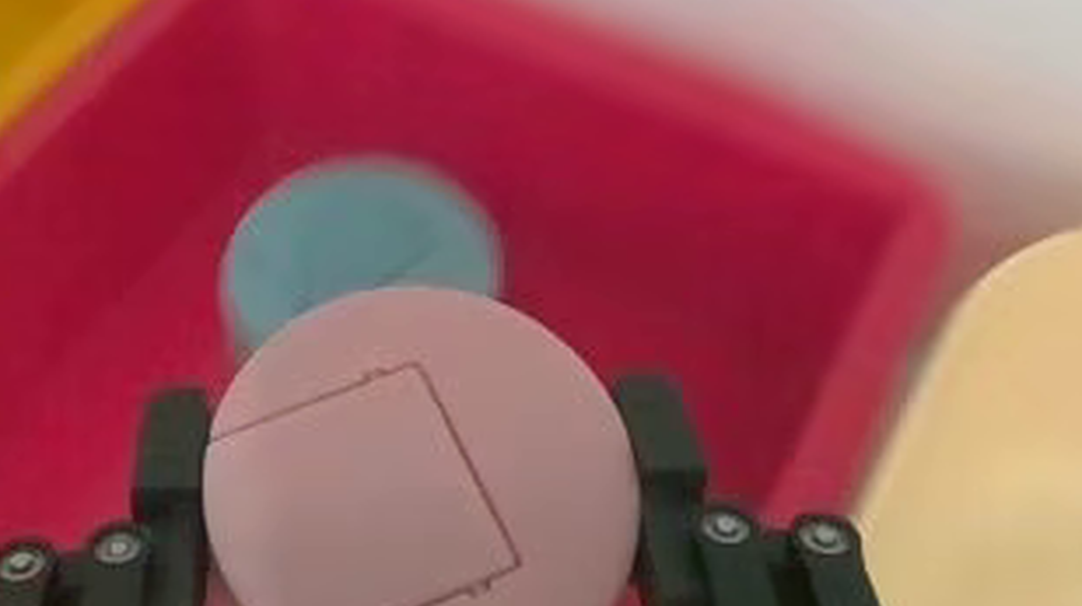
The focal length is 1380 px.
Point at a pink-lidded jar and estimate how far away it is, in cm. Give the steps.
Location: (418, 492)
Endpoints: (204, 514), (637, 491)
Span in pixels = √((637 - 204)² + (514 - 491)²) = 434 px
Physical span ≈ 4.7 cm
Distance = focal length × physical span / span in pixels = 1380 × 4.7 / 434 = 14.9 cm
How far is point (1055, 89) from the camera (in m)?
0.29
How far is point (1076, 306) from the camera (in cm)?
26.8
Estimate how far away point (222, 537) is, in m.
0.15
